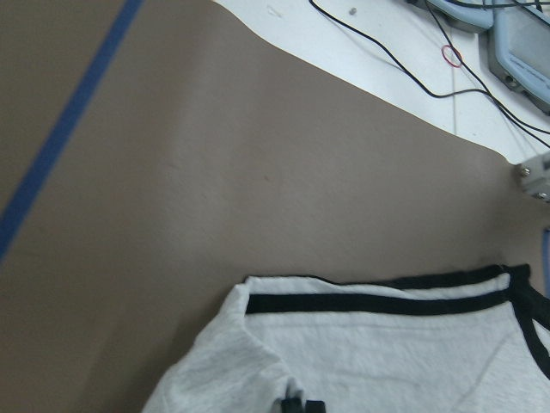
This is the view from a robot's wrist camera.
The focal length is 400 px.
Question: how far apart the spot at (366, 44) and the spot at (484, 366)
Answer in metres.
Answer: It comes to 0.422 metres.

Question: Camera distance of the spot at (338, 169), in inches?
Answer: Looks like 11.5 inches.

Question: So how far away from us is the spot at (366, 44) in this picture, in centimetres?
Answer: Approximately 53.9 centimetres.

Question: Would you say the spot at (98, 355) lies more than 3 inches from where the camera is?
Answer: Yes.

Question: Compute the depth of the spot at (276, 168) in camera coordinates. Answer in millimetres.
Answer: 269 millimetres, roughly.

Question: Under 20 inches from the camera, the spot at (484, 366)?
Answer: Yes.

